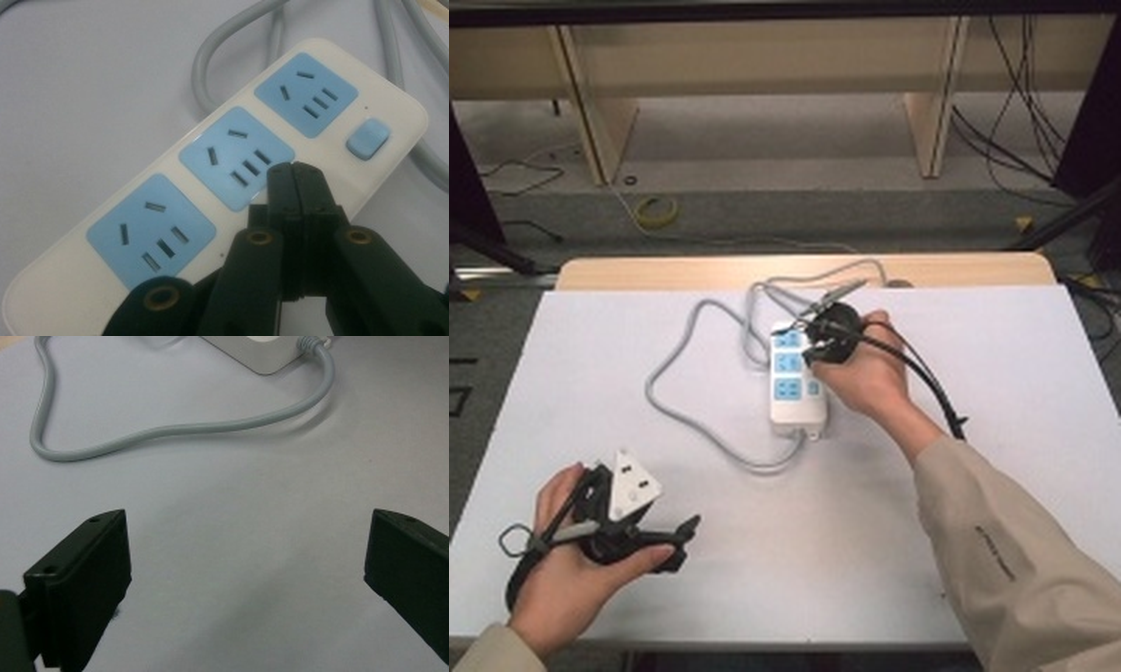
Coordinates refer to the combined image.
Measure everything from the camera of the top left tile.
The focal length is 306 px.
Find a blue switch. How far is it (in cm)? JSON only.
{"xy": [368, 139], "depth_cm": 12.3}
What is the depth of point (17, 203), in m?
0.140
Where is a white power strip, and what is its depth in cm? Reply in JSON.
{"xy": [199, 203], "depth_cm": 11.1}
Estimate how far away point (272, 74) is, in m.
0.136
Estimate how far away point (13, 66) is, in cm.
17.1
